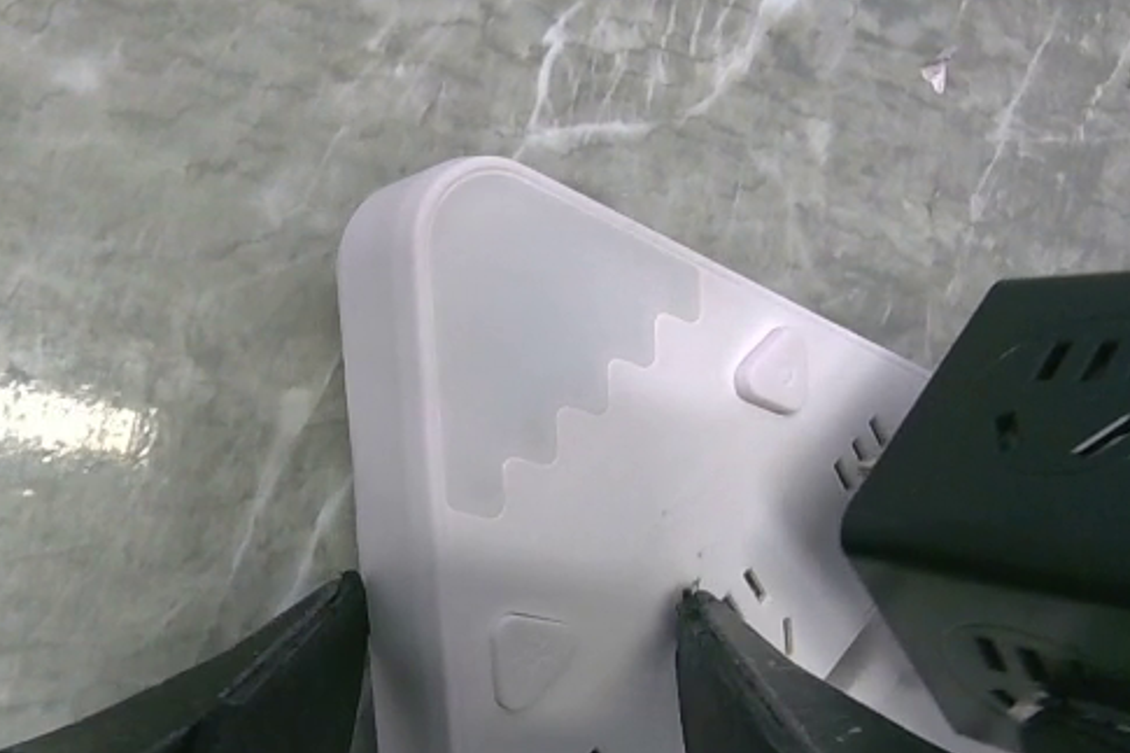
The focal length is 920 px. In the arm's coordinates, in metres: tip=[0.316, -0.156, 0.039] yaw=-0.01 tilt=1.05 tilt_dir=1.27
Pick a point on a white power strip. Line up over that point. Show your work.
White power strip: pixel (597, 423)
Spot straight below the gripper: (519, 606)
Error right in the image ≈ 0.006 m
Error up in the image ≈ 0.029 m
Image right, in the arm's axes = (cos(yaw), sin(yaw)) = (cos(-0.01), sin(-0.01)) = (1.000, -0.010)
Image up, in the arm's axes = (-sin(yaw), cos(yaw)) = (0.010, 1.000)
Move = error right · image right + error up · image up = 0.006 · (1.000, -0.010) + 0.029 · (0.010, 1.000) = (0.006, 0.029) m
Target = tip + move = (0.316, -0.156) + (0.006, 0.029) = (0.322, -0.127) m
Length of the move = √(0.006² + 0.029²) = 0.030 m
Already lined up (within 0.02 m)? 0.030 ≥ 0.02, so no
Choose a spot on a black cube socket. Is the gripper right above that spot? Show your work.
Black cube socket: pixel (1079, 516)
Spot straight below the gripper: (519, 606)
Error right in the image ≈ 0.047 m
Error up in the image ≈ 0.012 m
Image right, in the arm's axes = (cos(yaw), sin(yaw)) = (cos(-0.01), sin(-0.01)) = (1.000, -0.010)
Image up, in the arm's axes = (-sin(yaw), cos(yaw)) = (0.010, 1.000)
Move = error right · image right + error up · image up = 0.047 · (1.000, -0.010) + 0.012 · (0.010, 1.000) = (0.047, 0.012) m
Target = tip + move = (0.316, -0.156) + (0.047, 0.012) = (0.363, -0.144) m
Length of the move = √(0.047² + 0.012²) = 0.049 m
Lined up (within 0.02 m)? 0.049 ≥ 0.02, so no
